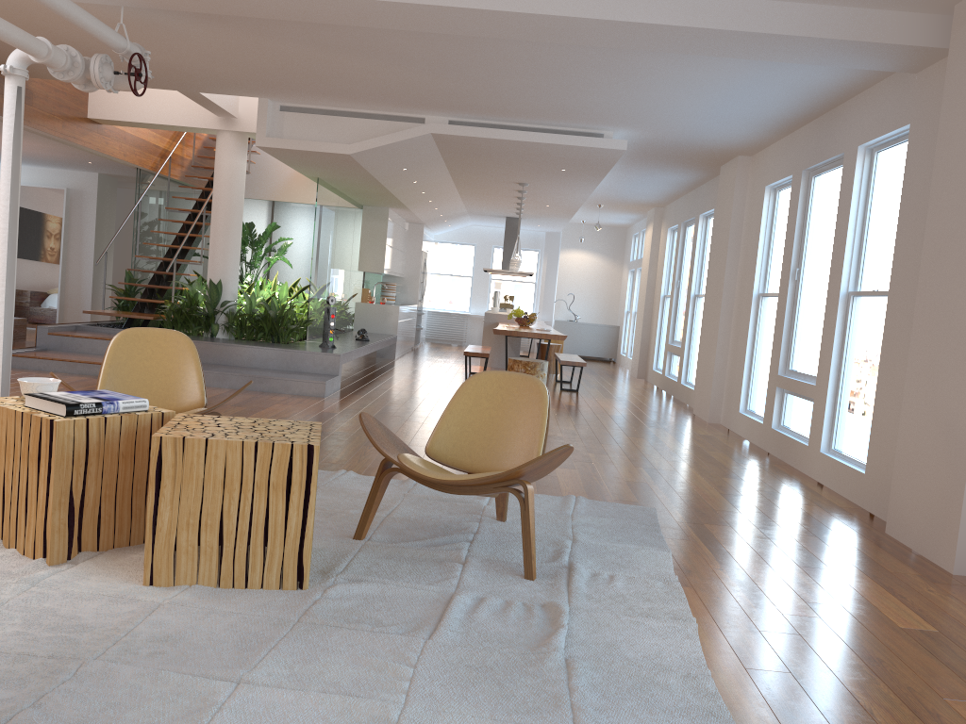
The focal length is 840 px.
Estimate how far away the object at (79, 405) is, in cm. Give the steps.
Endpoints: (24, 405), (148, 401)
True size ≈ 46.9 cm
Apparent size = √((148 − 24)² + (405 − 401)²) = 124 px
Depth = focal length × true size ÷ apparent size = 840 × 46.9 ÷ 124 = 317.7 cm
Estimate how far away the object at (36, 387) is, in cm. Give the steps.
Endpoints: (19, 386), (61, 382)
True size ≈ 16.2 cm
Apparent size = √((61 − 19)² + (386 − 382)²) = 42 px
Depth = focal length × true size ÷ apparent size = 840 × 16.2 ÷ 42 = 324.0 cm
